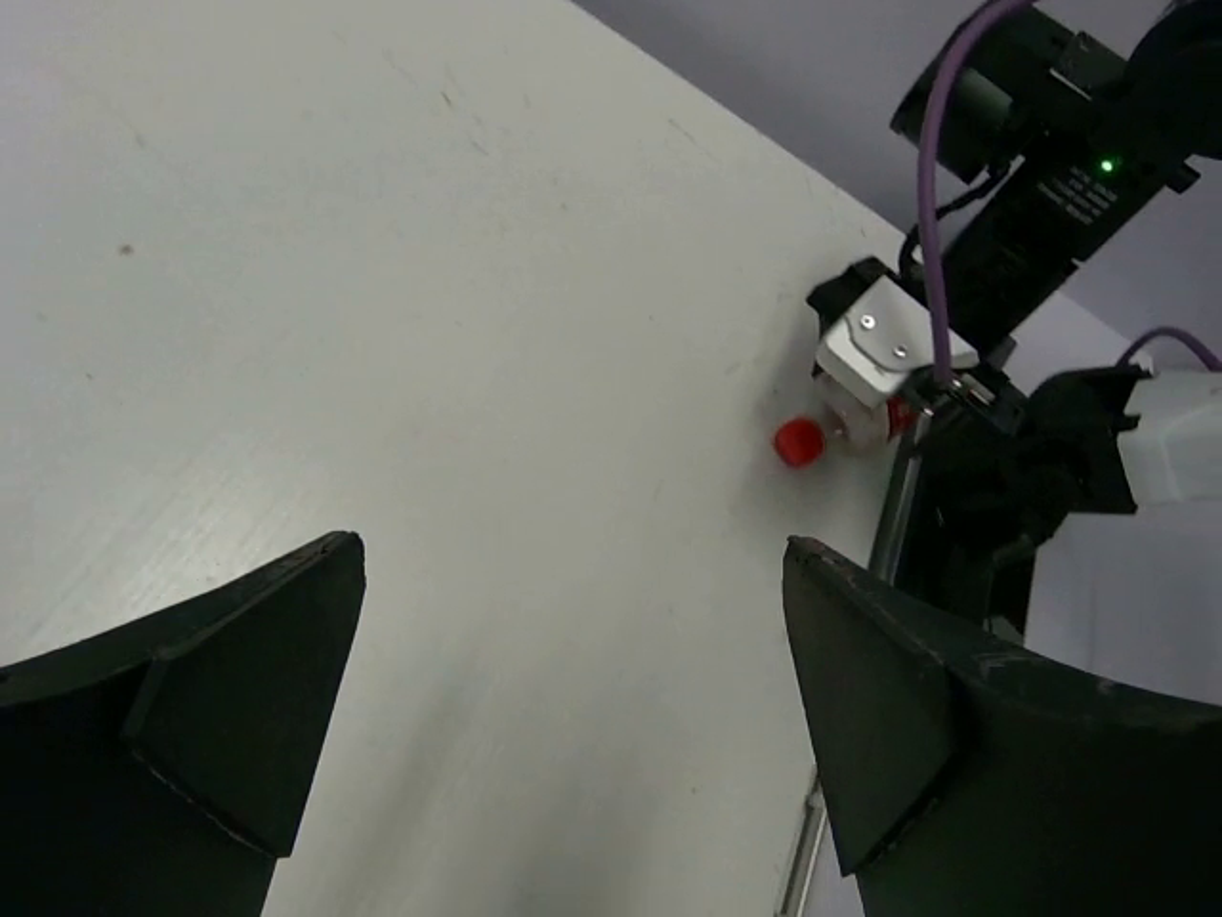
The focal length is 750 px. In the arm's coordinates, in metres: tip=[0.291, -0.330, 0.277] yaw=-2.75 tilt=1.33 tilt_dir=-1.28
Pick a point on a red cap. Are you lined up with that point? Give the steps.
Red cap: pixel (799, 444)
Going straight down, the gripper lands at: (399, 704)
Gap right in the picture ≈ 0.239 m
Gap up in the picture ≈ 0.174 m
Picture right, in the arm's axes = (cos(yaw), sin(yaw)) = (cos(-2.75), sin(-2.75)) = (-0.924, -0.382)
Picture up, in the arm's axes = (-sin(yaw), cos(yaw)) = (0.382, -0.924)
Move = gap right * picture right + gap up * picture up = 0.239 * (-0.924, -0.382) + 0.174 * (0.382, -0.924) = (-0.154, -0.252) m
Goal = tip + move = (0.291, -0.330) + (-0.154, -0.252) = (0.137, -0.582) m
Distance to move = sqrt((-0.154)^2 + (-0.252)^2) = 0.295 m
Lined up (within 0.02 m)? 0.295 >= 0.02, so no
